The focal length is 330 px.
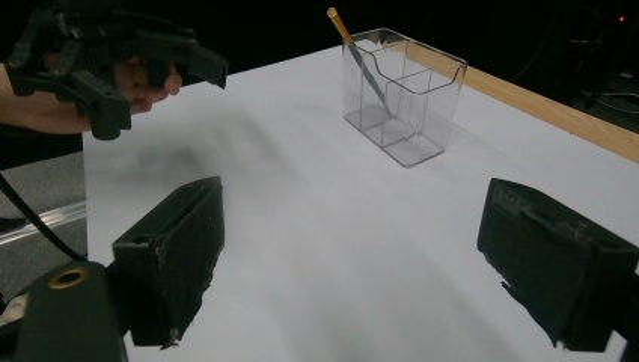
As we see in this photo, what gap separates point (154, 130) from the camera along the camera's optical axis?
434 millimetres

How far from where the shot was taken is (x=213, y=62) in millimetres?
275

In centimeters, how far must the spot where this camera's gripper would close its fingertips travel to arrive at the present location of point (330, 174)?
23.4

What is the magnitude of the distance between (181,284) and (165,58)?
262 mm

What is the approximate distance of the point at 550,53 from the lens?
1.312m

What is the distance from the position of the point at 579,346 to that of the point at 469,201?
260mm

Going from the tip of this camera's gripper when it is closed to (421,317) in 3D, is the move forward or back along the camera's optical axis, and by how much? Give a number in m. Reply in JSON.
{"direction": "forward", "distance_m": 0.114}

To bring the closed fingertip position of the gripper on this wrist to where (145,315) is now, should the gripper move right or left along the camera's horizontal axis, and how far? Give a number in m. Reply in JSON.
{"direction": "left", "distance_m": 0.044}

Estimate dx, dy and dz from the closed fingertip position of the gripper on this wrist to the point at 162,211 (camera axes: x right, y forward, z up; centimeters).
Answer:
(-4.4, -3.9, 0.0)

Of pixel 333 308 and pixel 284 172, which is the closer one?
pixel 333 308

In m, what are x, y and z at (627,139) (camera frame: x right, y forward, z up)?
(0.376, 0.396, 0.050)

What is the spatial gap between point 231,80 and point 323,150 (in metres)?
0.253

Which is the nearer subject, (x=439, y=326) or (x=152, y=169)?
(x=439, y=326)

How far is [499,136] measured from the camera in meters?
0.381

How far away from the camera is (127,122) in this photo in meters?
0.205

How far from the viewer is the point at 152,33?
27.0 centimetres

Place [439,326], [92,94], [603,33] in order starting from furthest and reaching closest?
[603,33], [439,326], [92,94]

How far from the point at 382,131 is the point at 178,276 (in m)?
0.314

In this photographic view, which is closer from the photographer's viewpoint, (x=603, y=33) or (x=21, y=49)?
(x=21, y=49)

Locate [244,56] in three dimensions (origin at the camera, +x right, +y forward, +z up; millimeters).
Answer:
(-282, 1247, 474)

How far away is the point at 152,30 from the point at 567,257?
1.047 feet

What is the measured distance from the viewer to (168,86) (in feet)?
0.981

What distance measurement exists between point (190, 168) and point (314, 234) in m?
0.173

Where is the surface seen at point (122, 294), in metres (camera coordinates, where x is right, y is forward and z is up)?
(-0.039, 0.064, -0.022)

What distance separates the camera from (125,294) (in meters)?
0.064

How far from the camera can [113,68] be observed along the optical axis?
267 mm

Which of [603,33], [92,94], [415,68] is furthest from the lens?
[603,33]
